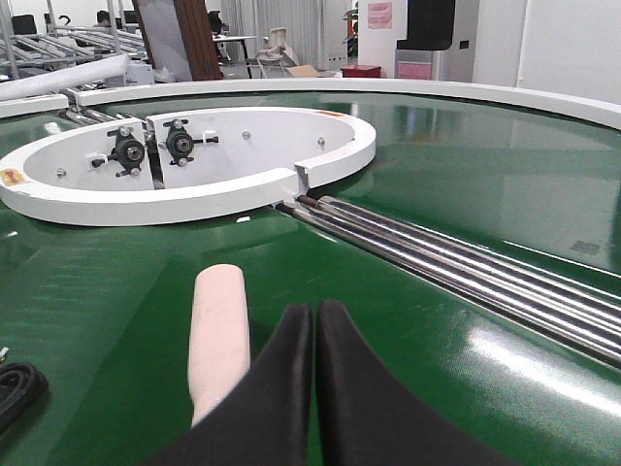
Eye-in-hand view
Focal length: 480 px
| viewer distance to the spot at (205, 214) | 0.607 meters |
| the spot at (505, 332) camera distance | 0.387 meters |
| viewer distance to the spot at (54, 416) | 0.325 meters |
| lens-to-spot at (129, 288) distance | 0.472 meters |
| farther from camera (the spot at (165, 29) vs the spot at (431, 327)) | The spot at (165, 29) |
